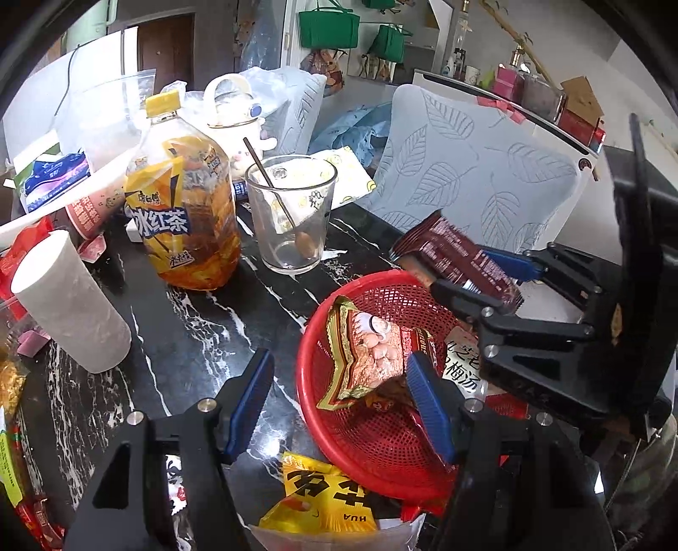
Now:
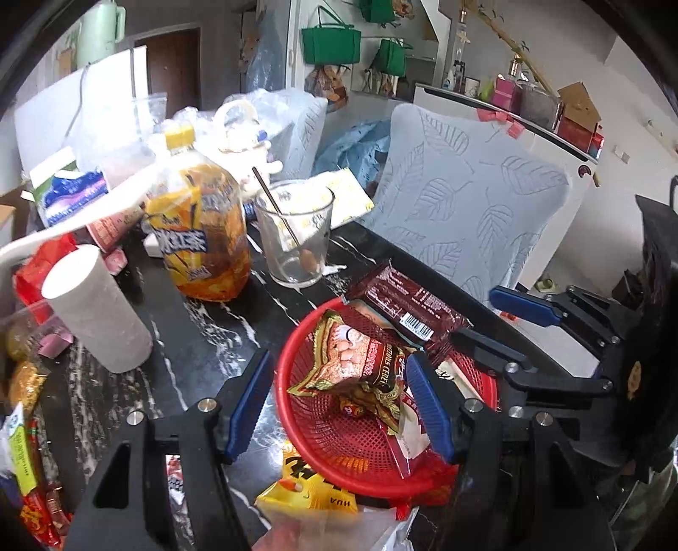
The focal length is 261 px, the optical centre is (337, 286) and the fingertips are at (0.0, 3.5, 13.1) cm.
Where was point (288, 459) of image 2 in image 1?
[290, 473]
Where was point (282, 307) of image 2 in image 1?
[276, 297]
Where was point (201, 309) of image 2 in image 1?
[185, 299]
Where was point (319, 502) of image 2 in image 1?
[331, 520]
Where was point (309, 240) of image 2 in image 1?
[306, 221]
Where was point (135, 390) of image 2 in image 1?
[114, 393]
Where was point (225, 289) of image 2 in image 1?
[211, 276]
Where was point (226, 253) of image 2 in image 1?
[211, 235]
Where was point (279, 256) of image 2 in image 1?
[272, 239]
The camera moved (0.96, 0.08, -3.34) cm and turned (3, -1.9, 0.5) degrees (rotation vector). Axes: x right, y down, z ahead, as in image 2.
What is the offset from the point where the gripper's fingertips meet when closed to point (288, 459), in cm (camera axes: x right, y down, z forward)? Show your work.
In image 1: (290, 473)
Lens distortion: too large to triangulate
Estimated depth ~ 16.5 cm
Right of the camera ~ -3.8 cm
Down from the camera ~ 13.1 cm
From the fingertips = (right, down, depth) - fingertips = (-3.8, 13.1, 16.5) - (0.0, 3.5, 13.1) = (-3.8, 9.6, 3.4) cm
Between the fingers? no
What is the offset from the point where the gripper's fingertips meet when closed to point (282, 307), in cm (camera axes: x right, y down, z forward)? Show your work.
In image 1: (276, 297)
Lens distortion: small
With the camera's turn undone = (276, 297) rotated by (-3, 1.9, -0.5) degrees = (285, 311)
Parallax in y = 311 - 307 = 4 px, too small to triangulate
Estimated depth ~ 29.5 cm
Right of the camera = (x - centre x) * depth / focal length = (282 - 337) * 29.5 / 261 = -6.2 cm
Down from the camera = (y - centre y) * depth / focal length = (307 - 286) * 29.5 / 261 = 2.4 cm
From the fingertips = (right, down, depth) - fingertips = (-6.2, 2.4, 29.5) - (0.0, 3.5, 13.1) = (-6.2, -1.1, 16.4) cm
Between the fingers? no
